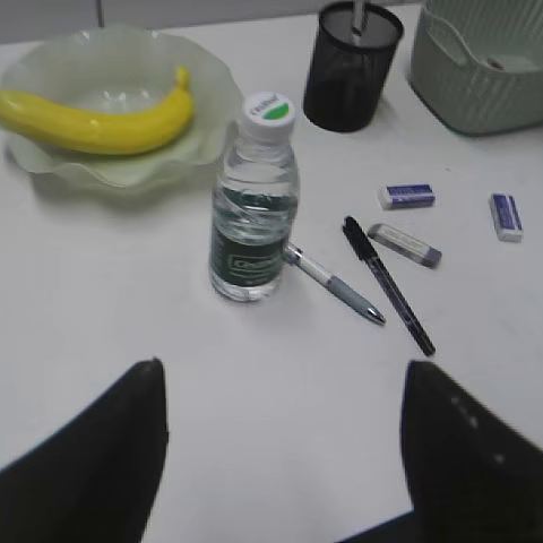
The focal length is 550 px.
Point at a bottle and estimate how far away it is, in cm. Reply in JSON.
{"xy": [256, 187], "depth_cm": 33.9}
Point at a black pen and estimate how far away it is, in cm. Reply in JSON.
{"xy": [359, 242], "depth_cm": 47.6}
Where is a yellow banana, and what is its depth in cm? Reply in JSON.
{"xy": [25, 113], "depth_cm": 46.0}
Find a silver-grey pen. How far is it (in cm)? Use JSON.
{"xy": [342, 289], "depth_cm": 44.3}
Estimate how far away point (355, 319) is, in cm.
43.7
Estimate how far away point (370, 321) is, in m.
0.437
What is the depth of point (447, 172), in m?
0.552
